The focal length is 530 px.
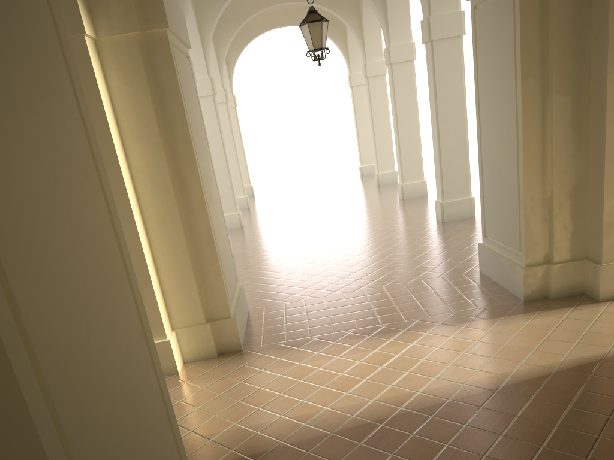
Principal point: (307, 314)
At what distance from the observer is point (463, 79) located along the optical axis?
1048 cm

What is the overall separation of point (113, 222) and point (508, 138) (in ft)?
16.7

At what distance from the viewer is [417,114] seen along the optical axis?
1428cm

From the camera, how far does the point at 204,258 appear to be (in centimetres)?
609

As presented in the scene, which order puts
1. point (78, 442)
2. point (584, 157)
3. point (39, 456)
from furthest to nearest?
1. point (584, 157)
2. point (78, 442)
3. point (39, 456)

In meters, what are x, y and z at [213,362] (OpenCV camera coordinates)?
(-1.12, 0.58, 6.24)

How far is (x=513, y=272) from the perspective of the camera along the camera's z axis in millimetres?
6594

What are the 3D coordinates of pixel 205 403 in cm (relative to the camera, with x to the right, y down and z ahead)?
(-102, 90, 528)

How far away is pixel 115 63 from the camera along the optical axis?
17.3ft

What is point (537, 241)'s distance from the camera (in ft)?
20.5

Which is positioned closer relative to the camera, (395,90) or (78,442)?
(78,442)

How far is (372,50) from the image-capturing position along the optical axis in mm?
17128

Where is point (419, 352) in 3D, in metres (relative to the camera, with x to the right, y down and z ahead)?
(1.20, 0.41, 5.59)

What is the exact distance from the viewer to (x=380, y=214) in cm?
1347

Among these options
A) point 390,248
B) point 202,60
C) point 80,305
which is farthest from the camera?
point 202,60

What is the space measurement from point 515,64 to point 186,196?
389 centimetres

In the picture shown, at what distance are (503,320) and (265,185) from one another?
69.2ft

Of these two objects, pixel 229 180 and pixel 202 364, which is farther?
pixel 229 180

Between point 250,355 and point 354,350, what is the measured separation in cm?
126

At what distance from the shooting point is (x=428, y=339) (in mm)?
5859

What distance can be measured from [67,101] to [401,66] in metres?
13.2

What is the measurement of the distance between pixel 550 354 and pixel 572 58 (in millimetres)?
3128

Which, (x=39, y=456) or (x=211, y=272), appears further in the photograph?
(x=211, y=272)
